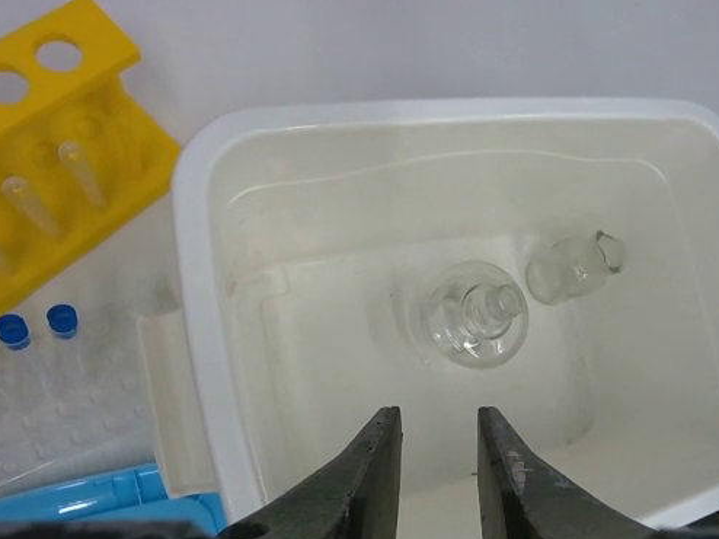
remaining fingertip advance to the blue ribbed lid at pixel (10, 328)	10.7 centimeters.
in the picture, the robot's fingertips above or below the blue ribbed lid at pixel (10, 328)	Below.
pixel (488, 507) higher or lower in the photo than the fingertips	Lower.
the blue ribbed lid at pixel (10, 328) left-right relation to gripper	Left.
